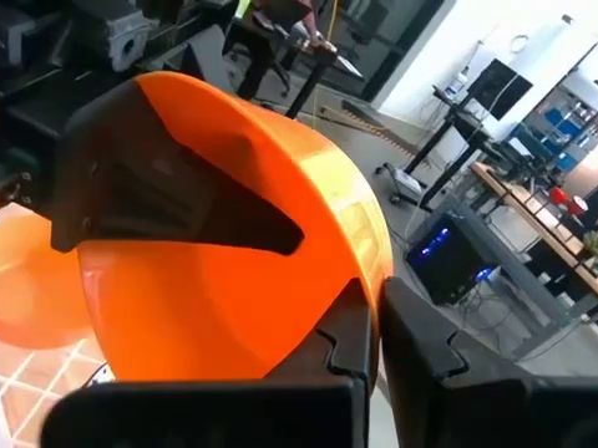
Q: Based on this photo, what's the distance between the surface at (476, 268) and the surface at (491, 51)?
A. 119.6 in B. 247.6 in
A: A.
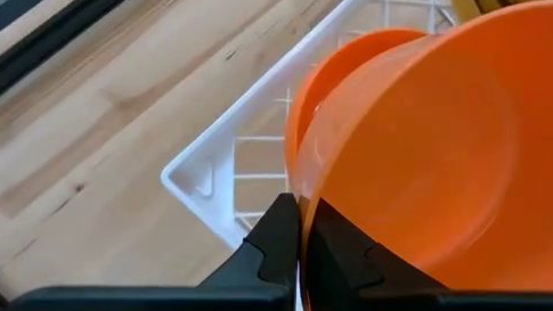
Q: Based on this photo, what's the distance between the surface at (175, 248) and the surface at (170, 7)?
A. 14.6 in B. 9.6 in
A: B.
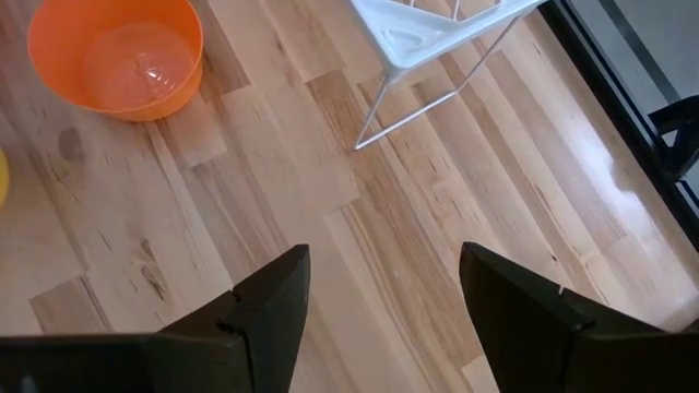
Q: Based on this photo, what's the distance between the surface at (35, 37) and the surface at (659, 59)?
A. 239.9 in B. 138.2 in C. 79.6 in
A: C.
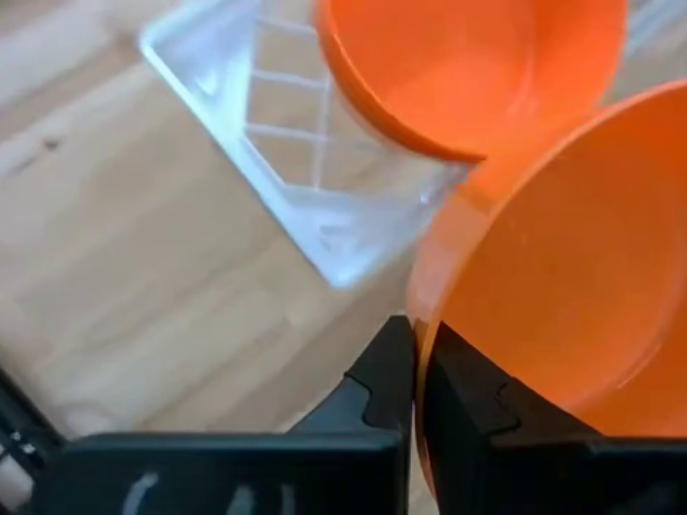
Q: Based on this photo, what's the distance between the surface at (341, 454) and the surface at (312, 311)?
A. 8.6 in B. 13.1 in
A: B.
